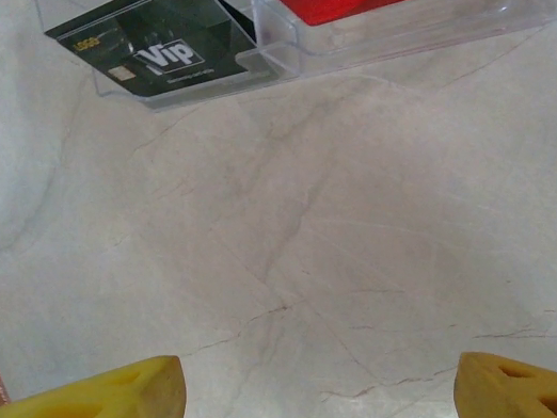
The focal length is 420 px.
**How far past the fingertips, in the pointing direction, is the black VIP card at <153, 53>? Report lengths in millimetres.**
127

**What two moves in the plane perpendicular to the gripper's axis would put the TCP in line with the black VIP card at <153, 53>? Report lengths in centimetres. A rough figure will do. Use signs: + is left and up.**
[7, 6]

